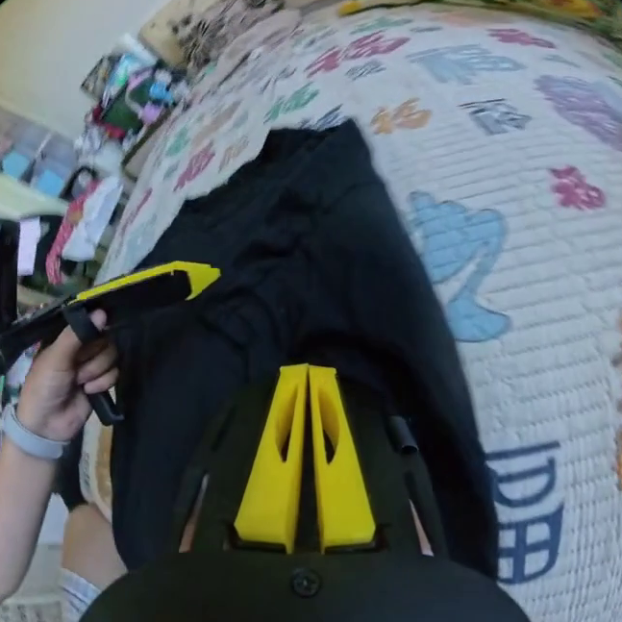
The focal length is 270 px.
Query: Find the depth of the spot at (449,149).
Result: 18.6 cm
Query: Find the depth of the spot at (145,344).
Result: 29.3 cm
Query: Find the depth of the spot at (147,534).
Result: 19.6 cm
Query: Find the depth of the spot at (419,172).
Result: 19.1 cm
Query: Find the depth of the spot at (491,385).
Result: 11.7 cm
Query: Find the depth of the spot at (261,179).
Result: 28.4 cm
